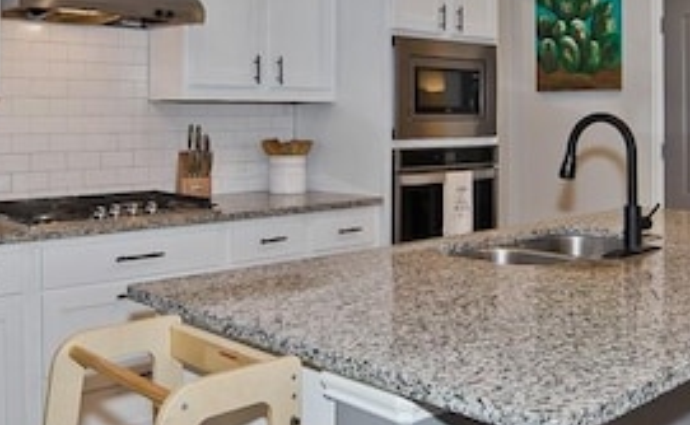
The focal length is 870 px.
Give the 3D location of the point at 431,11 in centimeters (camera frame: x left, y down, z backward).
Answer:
(-44, -103, -434)

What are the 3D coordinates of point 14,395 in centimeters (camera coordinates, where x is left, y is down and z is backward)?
(115, 63, -310)

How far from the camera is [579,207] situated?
5664mm

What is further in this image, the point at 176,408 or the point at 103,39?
the point at 103,39

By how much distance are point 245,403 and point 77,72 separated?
2.70 meters

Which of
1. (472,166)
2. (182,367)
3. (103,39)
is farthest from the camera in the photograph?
(472,166)

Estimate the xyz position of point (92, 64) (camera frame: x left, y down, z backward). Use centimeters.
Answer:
(112, -66, -385)

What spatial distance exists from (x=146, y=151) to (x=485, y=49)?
1.87 meters

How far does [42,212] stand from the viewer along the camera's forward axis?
3315 mm

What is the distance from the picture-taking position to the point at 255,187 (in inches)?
177

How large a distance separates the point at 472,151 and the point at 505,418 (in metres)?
3.50

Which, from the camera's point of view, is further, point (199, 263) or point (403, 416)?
point (199, 263)

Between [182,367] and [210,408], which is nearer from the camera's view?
[210,408]

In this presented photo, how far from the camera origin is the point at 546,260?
8.64 feet

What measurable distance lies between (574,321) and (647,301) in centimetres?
28

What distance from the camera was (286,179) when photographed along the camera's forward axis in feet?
14.3

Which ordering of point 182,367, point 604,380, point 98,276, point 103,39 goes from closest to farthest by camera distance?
point 604,380, point 182,367, point 98,276, point 103,39

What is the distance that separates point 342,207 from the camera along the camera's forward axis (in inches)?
159

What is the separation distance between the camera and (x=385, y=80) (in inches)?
163

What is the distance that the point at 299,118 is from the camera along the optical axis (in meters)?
4.60

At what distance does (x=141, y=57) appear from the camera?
401 cm

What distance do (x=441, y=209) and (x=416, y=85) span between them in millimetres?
658

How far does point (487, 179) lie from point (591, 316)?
2.97 meters
